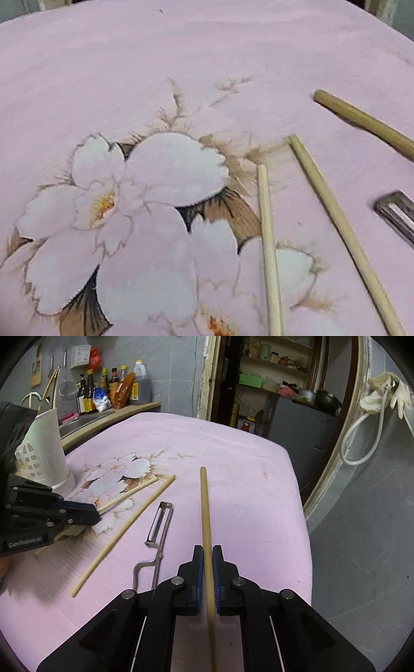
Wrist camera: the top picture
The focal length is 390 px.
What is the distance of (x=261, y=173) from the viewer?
17.7 cm

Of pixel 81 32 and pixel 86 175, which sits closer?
pixel 86 175

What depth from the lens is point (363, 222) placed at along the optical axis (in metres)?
0.15

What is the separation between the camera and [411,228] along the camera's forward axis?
0.15 metres

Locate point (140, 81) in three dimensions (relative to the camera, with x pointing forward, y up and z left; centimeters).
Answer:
(23.6, 5.5, 4.2)

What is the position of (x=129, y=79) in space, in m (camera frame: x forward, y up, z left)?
(0.239, 0.058, 0.050)

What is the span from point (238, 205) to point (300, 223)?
27 millimetres

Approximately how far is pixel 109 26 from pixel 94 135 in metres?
0.14

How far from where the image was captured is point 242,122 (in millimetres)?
205

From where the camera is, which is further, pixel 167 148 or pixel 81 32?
pixel 81 32

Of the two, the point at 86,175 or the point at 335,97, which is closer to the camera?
the point at 86,175

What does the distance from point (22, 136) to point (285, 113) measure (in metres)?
0.15

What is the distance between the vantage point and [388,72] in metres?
0.25

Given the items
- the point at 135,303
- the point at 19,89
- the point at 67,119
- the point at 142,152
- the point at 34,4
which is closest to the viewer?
the point at 135,303

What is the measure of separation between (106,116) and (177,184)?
0.230ft

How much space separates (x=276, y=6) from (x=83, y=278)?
0.987ft

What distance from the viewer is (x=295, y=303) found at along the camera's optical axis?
12.8cm

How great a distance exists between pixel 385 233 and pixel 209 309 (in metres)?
0.08

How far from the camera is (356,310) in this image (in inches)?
4.91

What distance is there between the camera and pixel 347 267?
5.47 inches

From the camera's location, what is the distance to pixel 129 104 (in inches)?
8.58

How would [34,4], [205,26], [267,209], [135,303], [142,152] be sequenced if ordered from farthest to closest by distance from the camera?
[34,4]
[205,26]
[142,152]
[267,209]
[135,303]

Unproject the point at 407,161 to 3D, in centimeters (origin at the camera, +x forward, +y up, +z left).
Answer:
(17.8, 0.7, -10.1)
